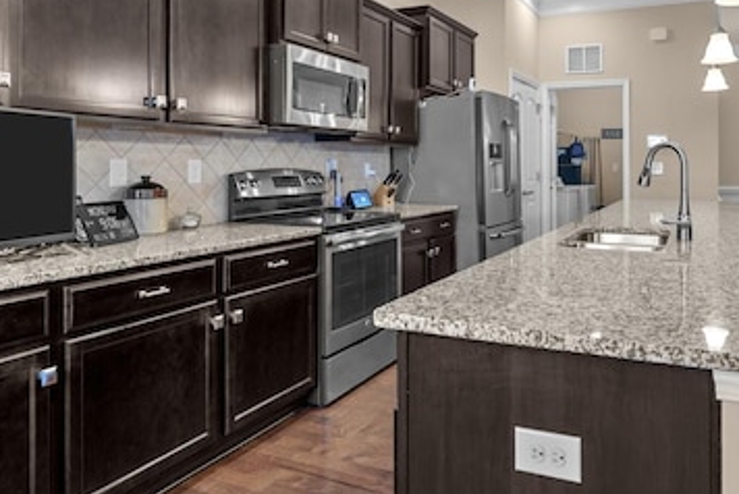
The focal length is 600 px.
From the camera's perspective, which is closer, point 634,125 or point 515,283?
point 515,283

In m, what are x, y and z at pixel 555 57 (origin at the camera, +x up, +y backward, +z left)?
(1.99, -5.94, -1.95)

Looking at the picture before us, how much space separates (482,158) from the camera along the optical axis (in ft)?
13.8

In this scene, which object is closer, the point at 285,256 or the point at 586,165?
the point at 285,256

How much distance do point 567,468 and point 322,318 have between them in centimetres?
207

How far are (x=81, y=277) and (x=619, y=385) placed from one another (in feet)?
5.29

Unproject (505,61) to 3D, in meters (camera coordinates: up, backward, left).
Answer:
(1.66, -5.13, -1.22)

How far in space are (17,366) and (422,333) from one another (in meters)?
1.26

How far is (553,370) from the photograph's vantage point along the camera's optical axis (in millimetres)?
999

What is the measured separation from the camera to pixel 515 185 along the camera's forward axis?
4.78 m

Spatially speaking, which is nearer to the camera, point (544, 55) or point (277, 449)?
point (277, 449)

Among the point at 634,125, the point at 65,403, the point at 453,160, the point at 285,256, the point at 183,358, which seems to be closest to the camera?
the point at 65,403

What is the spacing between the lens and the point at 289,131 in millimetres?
3427

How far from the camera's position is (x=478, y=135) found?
4.16 m

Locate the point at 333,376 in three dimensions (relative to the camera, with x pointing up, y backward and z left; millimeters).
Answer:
(-615, -3092, 147)

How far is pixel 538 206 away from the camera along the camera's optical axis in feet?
19.6

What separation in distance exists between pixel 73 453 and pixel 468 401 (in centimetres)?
141

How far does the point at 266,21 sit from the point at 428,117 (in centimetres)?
167

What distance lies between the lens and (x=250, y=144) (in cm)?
341

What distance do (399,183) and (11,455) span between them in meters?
3.15

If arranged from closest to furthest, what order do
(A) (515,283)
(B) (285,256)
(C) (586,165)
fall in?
(A) (515,283) → (B) (285,256) → (C) (586,165)

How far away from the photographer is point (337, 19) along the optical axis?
3.33m

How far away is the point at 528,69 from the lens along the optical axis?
18.6 feet
